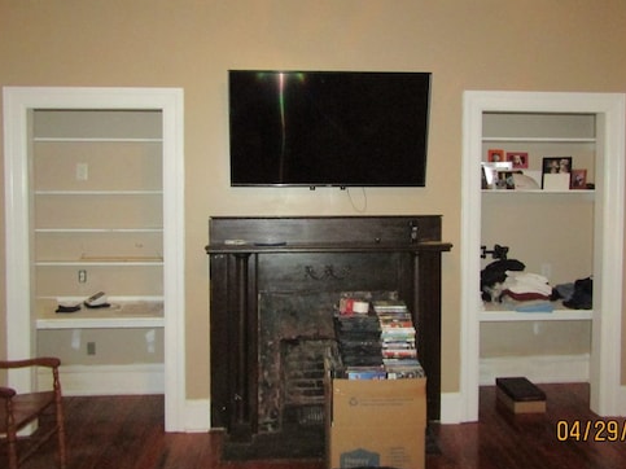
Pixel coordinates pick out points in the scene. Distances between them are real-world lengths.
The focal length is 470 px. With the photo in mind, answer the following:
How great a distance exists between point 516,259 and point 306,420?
76.6 inches

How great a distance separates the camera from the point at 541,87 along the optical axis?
2939 millimetres

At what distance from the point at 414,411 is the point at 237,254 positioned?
50.6 inches

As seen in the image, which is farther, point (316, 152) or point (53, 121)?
point (53, 121)

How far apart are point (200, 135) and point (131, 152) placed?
839 mm

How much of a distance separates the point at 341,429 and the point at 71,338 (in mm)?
2248

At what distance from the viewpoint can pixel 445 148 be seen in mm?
2950

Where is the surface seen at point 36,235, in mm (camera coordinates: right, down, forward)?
(-2009, -1, 3455)

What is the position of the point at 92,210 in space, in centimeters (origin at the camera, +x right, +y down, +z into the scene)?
(-162, -18, 347)

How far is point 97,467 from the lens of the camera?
267 cm

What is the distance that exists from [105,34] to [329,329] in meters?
2.28

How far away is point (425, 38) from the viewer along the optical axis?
289 cm

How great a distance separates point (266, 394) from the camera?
9.73 feet

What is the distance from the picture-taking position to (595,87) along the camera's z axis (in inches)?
117

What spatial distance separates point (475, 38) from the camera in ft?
9.51

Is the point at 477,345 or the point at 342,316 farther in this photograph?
the point at 477,345

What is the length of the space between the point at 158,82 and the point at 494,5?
216cm

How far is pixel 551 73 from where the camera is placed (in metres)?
2.94

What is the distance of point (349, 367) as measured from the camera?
246 cm

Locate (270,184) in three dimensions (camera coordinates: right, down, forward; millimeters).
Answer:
(-260, -307, 2847)
